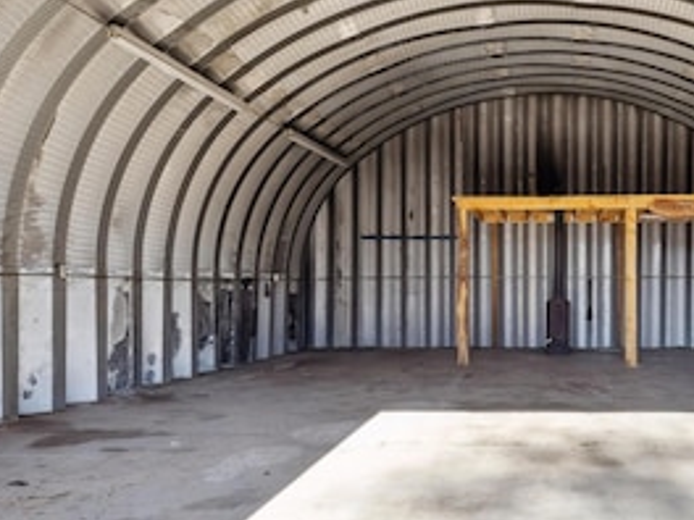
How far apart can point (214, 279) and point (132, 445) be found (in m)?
7.29

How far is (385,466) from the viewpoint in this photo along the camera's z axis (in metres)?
6.90

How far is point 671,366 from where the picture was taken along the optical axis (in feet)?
45.5

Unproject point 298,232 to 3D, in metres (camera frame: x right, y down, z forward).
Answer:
(-1.05, -0.67, 19.57)

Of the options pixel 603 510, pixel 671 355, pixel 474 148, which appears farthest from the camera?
pixel 474 148

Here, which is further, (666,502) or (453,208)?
(453,208)

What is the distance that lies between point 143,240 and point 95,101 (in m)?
2.85

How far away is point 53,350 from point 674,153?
14.5 metres

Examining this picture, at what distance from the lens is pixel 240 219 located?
16462 millimetres

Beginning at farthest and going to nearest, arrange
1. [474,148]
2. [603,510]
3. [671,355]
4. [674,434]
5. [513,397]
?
[474,148] > [671,355] > [513,397] > [674,434] > [603,510]

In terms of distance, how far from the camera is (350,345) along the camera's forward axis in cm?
2002

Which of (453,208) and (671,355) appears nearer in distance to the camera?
(671,355)

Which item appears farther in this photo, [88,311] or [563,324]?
[563,324]

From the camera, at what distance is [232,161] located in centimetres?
1514

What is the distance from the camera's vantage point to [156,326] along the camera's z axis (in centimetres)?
1378

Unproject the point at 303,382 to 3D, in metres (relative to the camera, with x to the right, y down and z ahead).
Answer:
(-0.67, 2.24, 13.59)

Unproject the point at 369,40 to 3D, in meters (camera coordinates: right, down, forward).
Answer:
(0.53, -3.92, 13.58)

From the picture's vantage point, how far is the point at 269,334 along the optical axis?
1822cm

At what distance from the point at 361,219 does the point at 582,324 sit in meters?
6.56

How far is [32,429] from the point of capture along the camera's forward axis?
986cm

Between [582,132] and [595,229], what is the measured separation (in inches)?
101

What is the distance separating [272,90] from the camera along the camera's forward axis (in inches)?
543

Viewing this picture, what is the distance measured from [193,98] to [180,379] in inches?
199
